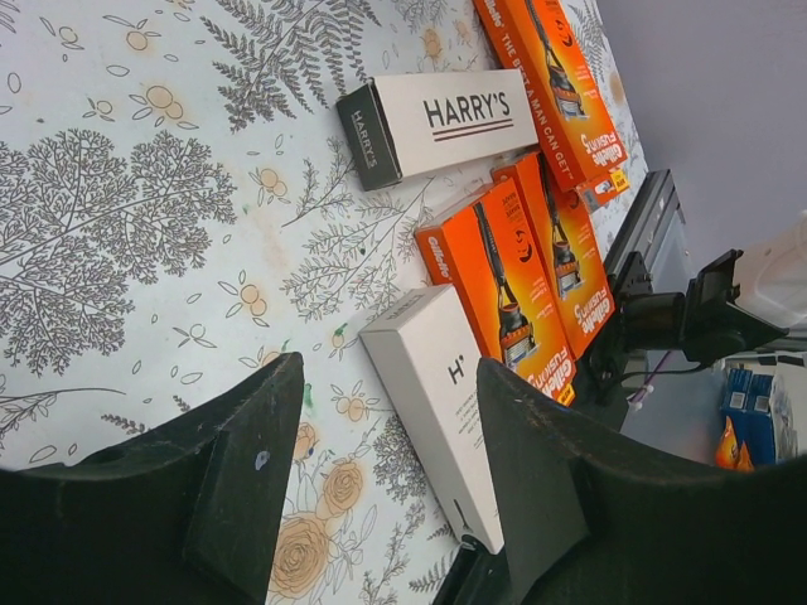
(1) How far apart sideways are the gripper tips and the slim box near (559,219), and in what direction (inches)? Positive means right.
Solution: 5.6
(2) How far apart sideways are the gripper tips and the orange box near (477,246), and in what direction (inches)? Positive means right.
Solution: 2.2
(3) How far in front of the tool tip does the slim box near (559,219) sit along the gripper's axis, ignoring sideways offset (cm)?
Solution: 24.8
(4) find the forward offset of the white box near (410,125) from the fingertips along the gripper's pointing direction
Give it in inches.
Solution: 6.9
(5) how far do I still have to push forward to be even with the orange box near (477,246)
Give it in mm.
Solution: 164
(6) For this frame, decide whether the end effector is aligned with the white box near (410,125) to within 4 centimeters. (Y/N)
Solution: Y
